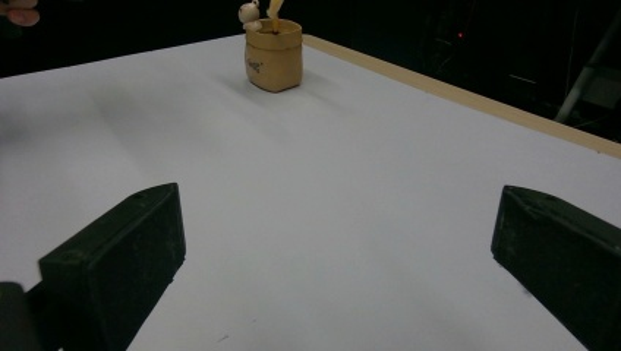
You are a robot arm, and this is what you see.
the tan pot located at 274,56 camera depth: 40 centimeters
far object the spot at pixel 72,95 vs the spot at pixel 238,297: The spot at pixel 72,95
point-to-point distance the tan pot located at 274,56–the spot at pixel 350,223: 25 centimeters
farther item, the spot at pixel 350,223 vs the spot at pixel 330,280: The spot at pixel 350,223
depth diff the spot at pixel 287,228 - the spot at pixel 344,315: 5 centimeters
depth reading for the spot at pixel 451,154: 32 centimeters
